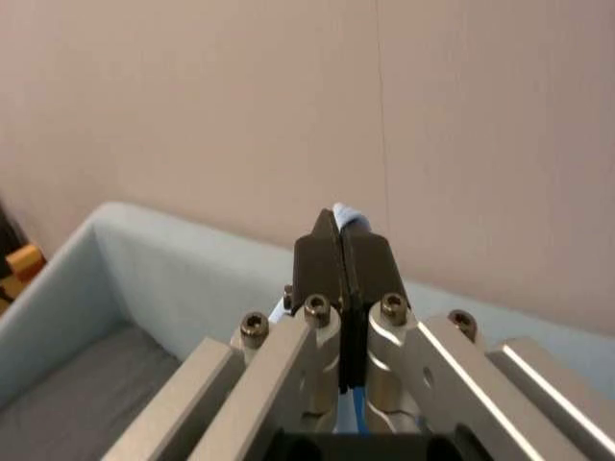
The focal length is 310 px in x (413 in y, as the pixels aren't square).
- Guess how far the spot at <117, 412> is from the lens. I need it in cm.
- Looks like 92.6 centimetres.
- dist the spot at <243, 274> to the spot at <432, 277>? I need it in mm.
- Straight line: 422 millimetres.
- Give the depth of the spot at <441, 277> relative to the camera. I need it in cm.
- 56.8 centimetres.
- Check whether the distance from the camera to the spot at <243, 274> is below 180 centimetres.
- yes
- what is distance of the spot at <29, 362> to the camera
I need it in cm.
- 111.1 centimetres, roughly.
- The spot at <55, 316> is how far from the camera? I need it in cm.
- The depth is 115.6 centimetres.
